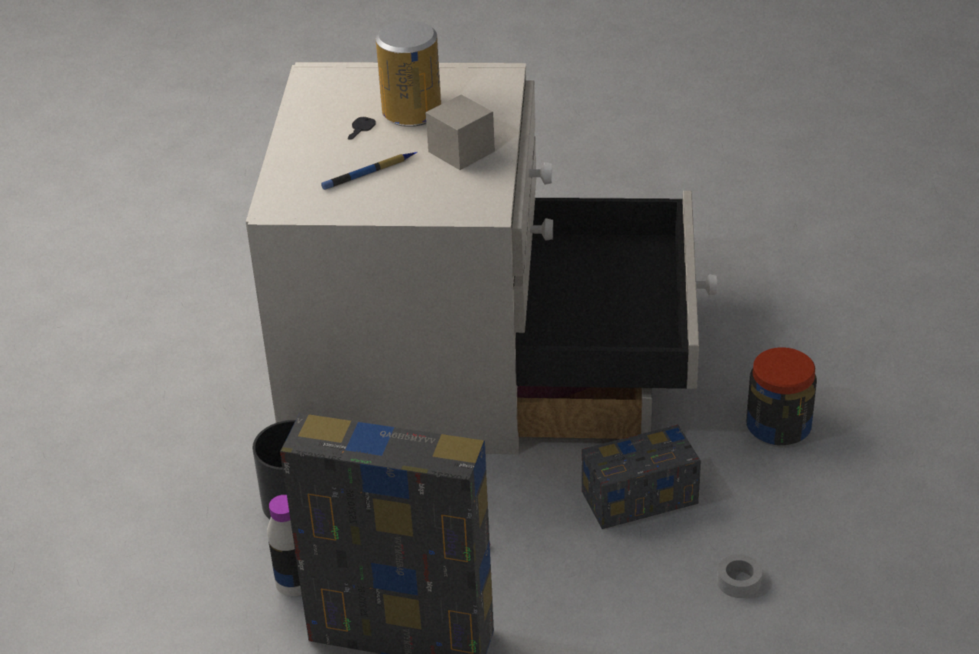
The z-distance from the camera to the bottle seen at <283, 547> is 1.9m.
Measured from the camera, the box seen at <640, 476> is 2.0m away.
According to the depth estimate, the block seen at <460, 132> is 2.0m from the camera.
